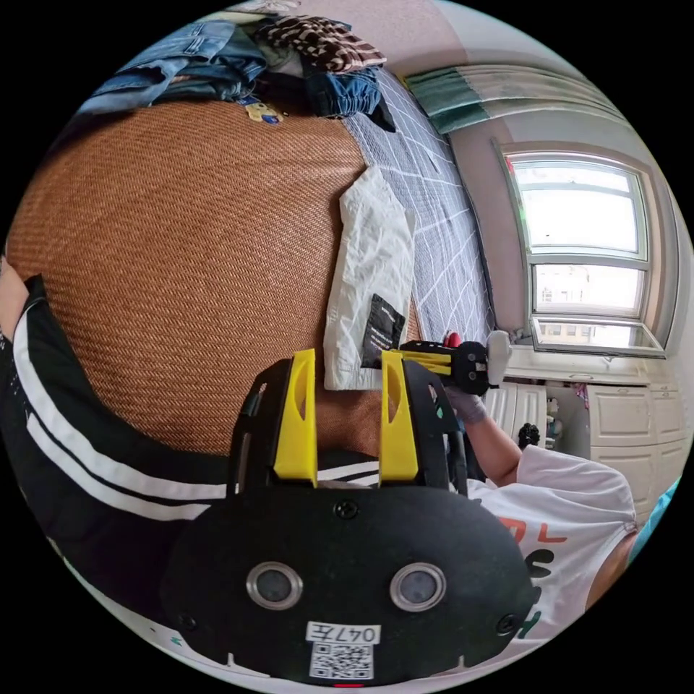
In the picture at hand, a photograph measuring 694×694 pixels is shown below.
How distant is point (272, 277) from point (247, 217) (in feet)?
0.49

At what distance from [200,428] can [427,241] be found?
136.6cm

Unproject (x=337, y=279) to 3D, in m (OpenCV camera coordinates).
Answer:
(-0.033, -0.211, 0.567)

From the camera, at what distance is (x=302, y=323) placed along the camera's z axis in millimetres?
494

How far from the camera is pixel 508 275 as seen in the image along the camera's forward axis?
281.7 centimetres

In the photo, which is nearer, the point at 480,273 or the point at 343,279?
the point at 343,279

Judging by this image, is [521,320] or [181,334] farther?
[521,320]

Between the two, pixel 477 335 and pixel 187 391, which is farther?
pixel 477 335

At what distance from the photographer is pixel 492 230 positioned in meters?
2.48

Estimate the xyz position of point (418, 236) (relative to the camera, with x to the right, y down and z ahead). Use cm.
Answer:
(38.4, -63.7, 98.3)

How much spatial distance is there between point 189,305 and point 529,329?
15.552 feet

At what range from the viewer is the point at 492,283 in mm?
3088

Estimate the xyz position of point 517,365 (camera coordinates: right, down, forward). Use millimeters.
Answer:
(2807, 222, 2698)

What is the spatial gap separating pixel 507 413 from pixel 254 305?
135.05 inches

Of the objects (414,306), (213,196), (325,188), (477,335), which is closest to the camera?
(213,196)

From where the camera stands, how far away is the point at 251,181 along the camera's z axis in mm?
334

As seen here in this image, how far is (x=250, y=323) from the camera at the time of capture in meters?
0.39

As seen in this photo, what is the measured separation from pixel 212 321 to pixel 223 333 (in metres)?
0.03

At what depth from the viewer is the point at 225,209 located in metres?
0.31

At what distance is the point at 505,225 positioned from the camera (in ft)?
7.56

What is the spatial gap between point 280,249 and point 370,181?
53.5cm

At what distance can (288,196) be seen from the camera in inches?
16.33

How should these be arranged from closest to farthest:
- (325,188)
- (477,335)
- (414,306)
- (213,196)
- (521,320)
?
(213,196) < (325,188) < (414,306) < (477,335) < (521,320)
